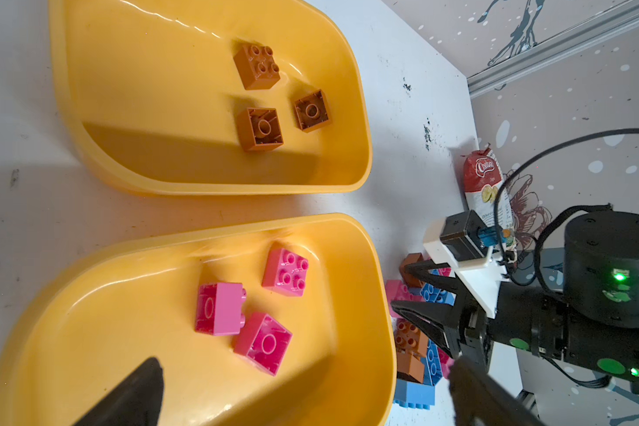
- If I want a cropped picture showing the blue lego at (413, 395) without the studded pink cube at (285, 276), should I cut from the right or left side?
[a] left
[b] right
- a
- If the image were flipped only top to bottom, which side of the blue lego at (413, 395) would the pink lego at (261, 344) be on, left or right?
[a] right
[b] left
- b
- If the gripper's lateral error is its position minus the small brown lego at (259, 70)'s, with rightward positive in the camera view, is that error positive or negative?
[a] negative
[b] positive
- b
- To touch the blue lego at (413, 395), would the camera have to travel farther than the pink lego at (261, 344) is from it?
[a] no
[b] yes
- b
